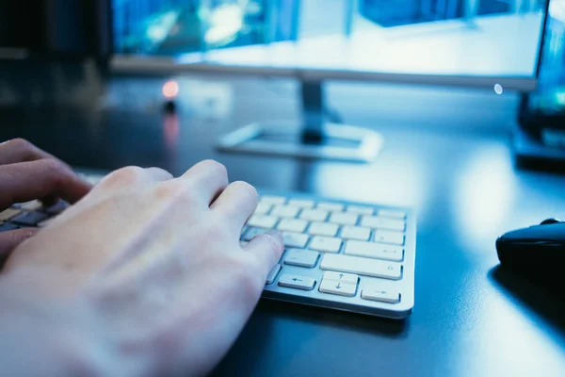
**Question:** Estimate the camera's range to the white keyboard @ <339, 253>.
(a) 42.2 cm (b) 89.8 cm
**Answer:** a

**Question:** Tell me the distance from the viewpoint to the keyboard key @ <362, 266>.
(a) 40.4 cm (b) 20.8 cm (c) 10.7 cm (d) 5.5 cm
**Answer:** a

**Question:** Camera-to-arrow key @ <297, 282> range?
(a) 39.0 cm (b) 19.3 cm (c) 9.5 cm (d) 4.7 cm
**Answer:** a

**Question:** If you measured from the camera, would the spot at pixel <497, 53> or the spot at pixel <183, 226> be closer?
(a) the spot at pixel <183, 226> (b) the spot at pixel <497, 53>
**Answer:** a

